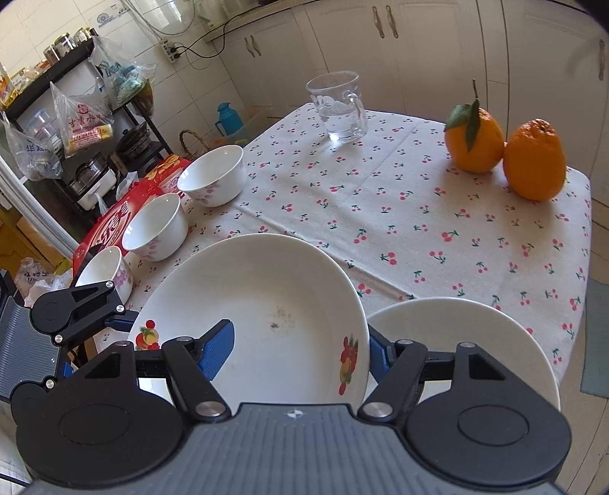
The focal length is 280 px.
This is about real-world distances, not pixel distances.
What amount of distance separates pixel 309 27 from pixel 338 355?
1387 mm

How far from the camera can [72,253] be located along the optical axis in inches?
32.29

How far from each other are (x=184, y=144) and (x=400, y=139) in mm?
1632

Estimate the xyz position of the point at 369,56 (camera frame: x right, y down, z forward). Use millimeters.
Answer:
(312, -855, 927)

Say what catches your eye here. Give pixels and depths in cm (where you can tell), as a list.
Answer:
- white fruit-decal deep plate (265, 304): 17.3 cm
- clear glass mug (339, 110)
- cream cherry-print tablecloth (399, 213): 29.0 cm

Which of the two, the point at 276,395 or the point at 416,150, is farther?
the point at 416,150

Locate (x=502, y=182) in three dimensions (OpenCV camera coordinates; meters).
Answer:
(0.249, -0.094, 0.264)

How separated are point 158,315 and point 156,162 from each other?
5.237 ft

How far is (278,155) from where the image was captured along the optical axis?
44.8 centimetres

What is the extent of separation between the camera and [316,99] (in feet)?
1.195

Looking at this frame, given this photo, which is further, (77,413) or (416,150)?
(416,150)

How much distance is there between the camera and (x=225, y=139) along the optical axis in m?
1.521

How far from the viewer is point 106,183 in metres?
1.106

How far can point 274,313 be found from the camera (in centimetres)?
16.7

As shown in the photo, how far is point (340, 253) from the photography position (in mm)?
285

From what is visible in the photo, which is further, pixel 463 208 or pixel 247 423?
pixel 463 208

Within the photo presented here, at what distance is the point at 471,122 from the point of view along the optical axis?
0.230 metres

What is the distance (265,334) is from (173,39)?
1915mm
